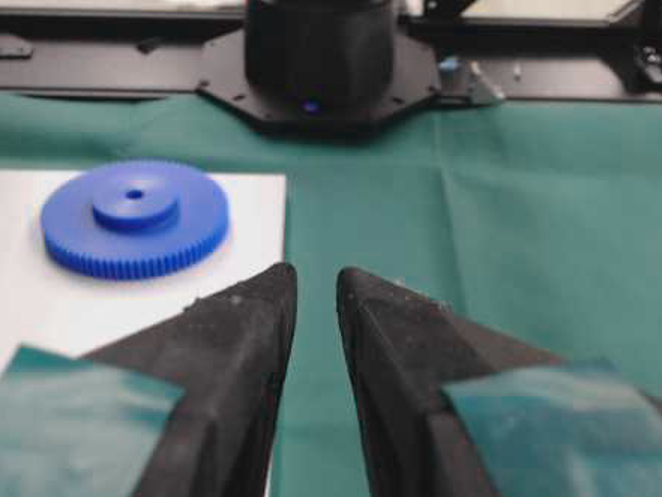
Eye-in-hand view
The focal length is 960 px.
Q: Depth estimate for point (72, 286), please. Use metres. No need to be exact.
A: ~0.53m
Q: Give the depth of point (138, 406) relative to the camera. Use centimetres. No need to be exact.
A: ~8cm
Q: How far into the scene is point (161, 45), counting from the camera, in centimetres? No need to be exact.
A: ~83cm
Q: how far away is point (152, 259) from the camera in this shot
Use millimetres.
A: ~539mm
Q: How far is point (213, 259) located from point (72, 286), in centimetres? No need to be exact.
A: ~8cm
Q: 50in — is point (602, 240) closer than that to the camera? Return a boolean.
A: True
